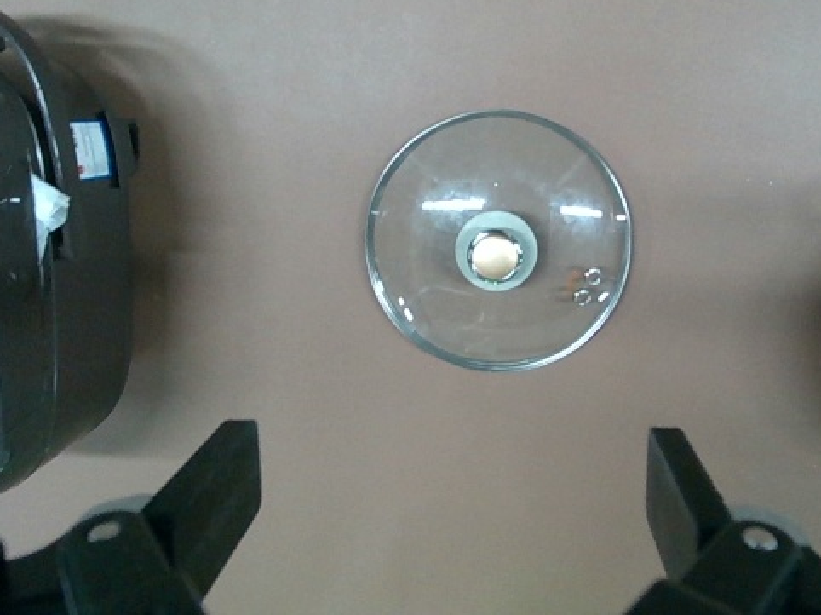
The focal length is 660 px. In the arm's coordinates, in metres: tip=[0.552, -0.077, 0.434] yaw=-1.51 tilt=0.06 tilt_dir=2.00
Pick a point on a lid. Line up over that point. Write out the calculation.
Lid: pixel (499, 222)
Spot straight below the gripper: (508, 238)
Error right in the image ~ -0.007 m
Error up in the image ~ 0.011 m
Image right, in the arm's axes = (cos(yaw), sin(yaw)) = (cos(-1.51), sin(-1.51)) = (0.061, -0.998)
Image up, in the arm's axes = (-sin(yaw), cos(yaw)) = (0.998, 0.061)
Move = error right * image right + error up * image up = -0.007 * (0.061, -0.998) + 0.011 * (0.998, 0.061) = (0.011, 0.008) m
New position = tip + move = (0.552, -0.077) + (0.011, 0.008) = (0.563, -0.069) m
Length of the move = sqrt(0.011**2 + 0.008**2) = 0.014 m
Lined up already (within 0.02 m)? 0.014 < 0.02, so yes
